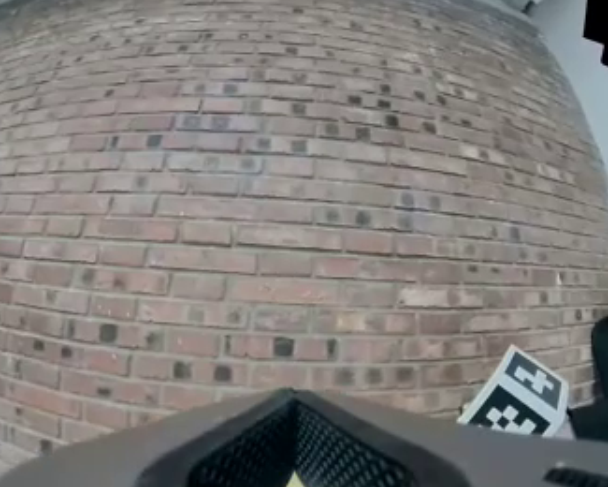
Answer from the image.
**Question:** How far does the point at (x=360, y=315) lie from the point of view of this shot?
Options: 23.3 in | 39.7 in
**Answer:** 23.3 in

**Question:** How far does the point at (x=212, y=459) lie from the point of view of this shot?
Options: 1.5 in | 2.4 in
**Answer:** 2.4 in

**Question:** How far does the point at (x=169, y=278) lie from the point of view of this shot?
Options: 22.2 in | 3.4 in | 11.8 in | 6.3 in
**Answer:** 22.2 in

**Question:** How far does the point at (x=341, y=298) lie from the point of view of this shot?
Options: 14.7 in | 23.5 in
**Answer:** 23.5 in

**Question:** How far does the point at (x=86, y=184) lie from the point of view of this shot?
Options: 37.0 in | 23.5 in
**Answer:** 23.5 in

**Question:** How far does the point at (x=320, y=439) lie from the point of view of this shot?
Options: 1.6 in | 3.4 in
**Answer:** 3.4 in

